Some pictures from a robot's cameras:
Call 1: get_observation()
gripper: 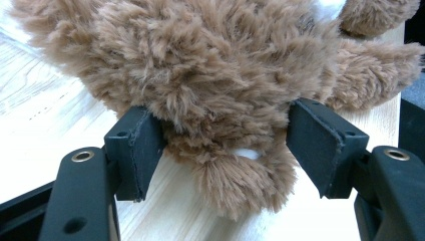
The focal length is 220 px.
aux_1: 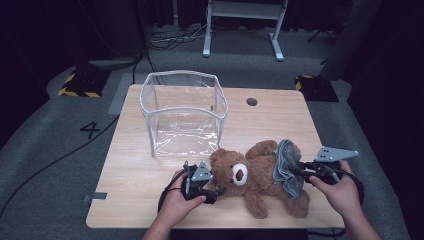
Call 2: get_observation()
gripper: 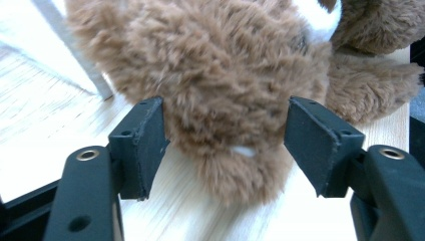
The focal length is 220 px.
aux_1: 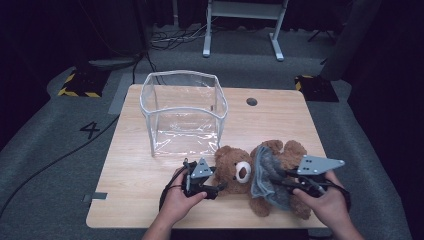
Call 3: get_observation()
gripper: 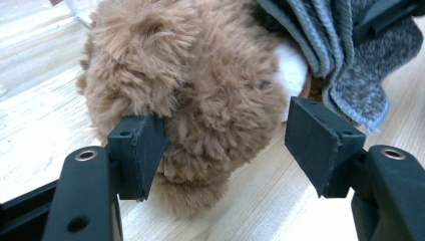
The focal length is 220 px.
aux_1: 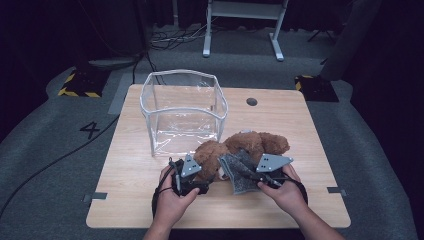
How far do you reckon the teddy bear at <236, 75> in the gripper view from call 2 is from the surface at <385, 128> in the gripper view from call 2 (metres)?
0.180 meters
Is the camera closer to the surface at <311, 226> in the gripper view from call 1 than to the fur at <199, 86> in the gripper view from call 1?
no
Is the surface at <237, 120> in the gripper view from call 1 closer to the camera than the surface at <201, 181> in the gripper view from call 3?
yes
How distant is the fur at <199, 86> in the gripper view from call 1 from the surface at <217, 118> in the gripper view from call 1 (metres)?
0.016 meters
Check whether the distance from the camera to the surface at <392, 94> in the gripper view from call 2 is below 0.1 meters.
no
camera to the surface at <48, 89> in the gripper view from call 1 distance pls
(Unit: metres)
0.168 meters
